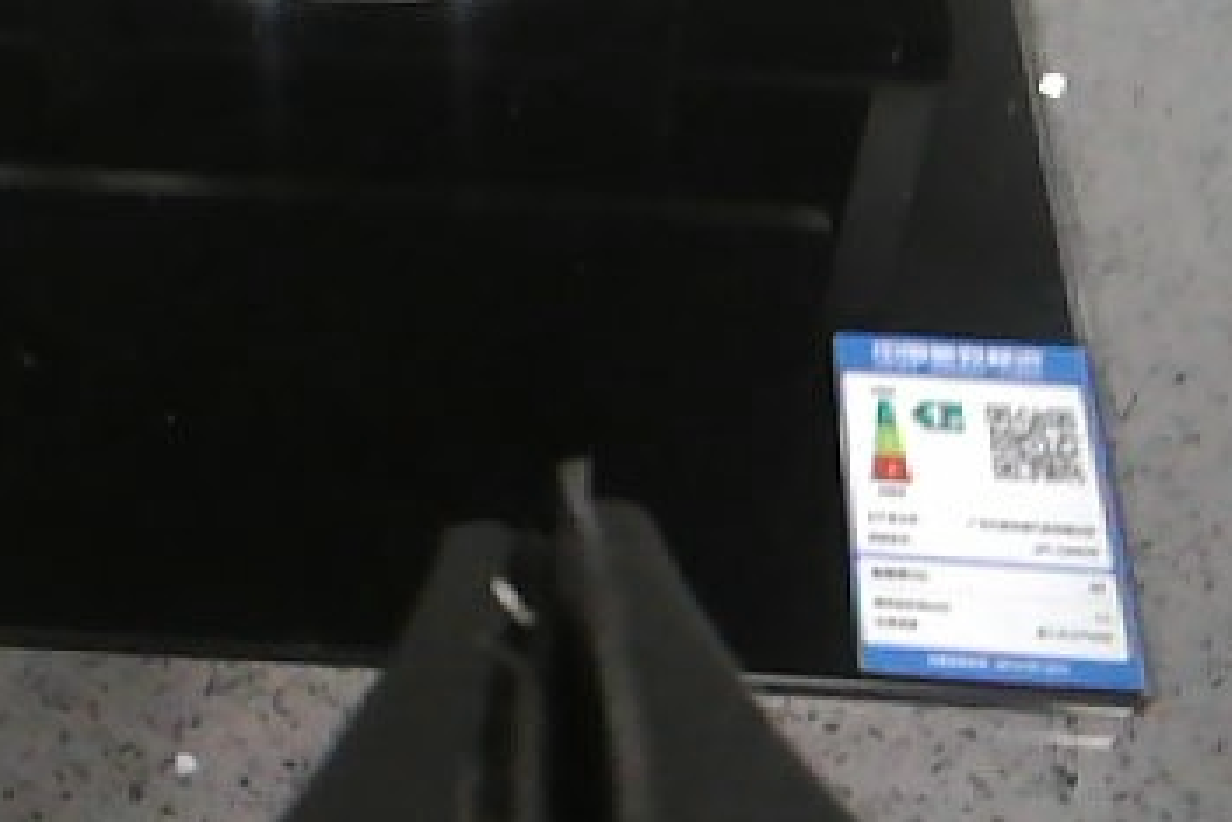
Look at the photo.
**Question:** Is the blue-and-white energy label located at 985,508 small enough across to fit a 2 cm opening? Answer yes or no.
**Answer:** no

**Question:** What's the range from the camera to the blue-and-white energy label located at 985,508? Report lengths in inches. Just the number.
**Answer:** 11.7

